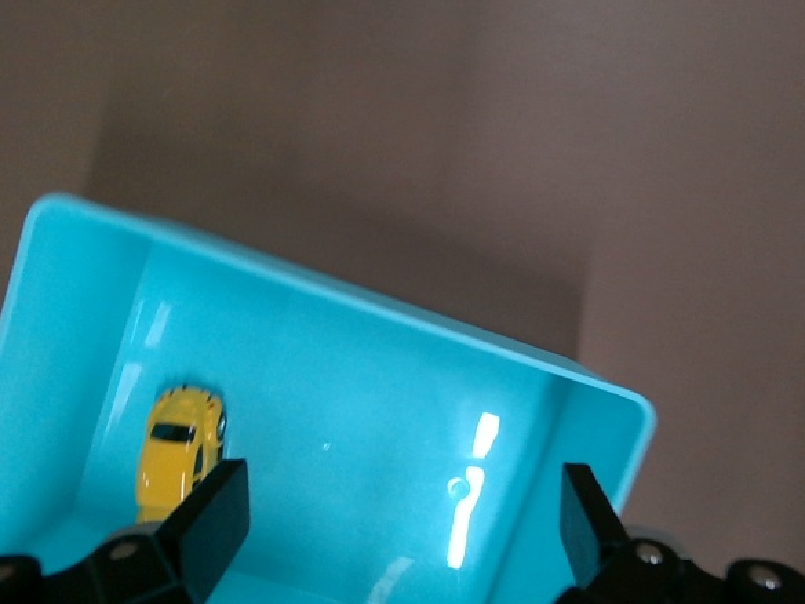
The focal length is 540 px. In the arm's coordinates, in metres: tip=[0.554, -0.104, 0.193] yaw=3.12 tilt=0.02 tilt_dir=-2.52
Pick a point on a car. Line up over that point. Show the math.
Car: at (182, 450)
Going straight down, the gripper lands at: (420, 340)
Error right in the image ≈ -0.144 m
Error up in the image ≈ -0.057 m
Image right, in the arm's axes = (cos(yaw), sin(yaw)) = (cos(3.12), sin(3.12)) = (-1.000, 0.022)
Image up, in the arm's axes = (-sin(yaw), cos(yaw)) = (-0.022, -1.000)
Move = error right · image right + error up · image up = -0.144 · (-1.000, 0.022) + (-0.057) · (-0.022, -1.000) = (0.145, 0.054) m
Target = tip + move = (0.554, -0.104) + (0.145, 0.054) = (0.699, -0.050) m
Distance to move = √(0.145² + 0.054²) = 0.155 m
Lined up already (within 0.02 m)? 0.155 ≥ 0.02, so no
